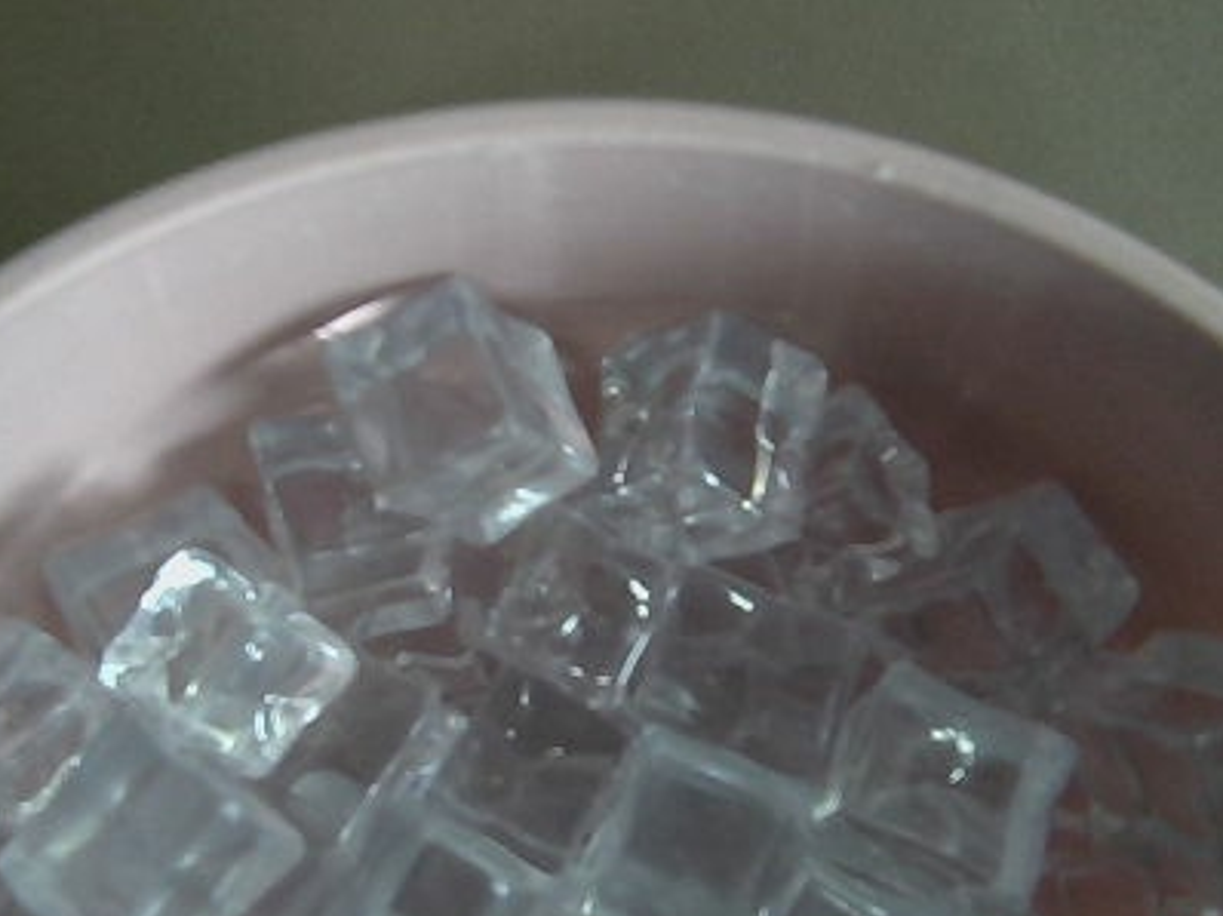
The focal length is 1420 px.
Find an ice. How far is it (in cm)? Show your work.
Pixel: (453, 394)
Opposite edges: (409, 298), (513, 527)
Apparent size = √((513 − 409)² + (527 − 298)²) = 252 px
Real size ≈ 2.9 cm
Depth = focal length × real size / apparent size = 1420 × 2.9 / 252 = 16.3 cm
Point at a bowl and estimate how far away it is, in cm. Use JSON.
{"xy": [1034, 342], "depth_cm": 14.4}
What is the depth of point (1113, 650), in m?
0.172
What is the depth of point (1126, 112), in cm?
21.6
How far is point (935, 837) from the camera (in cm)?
16.7
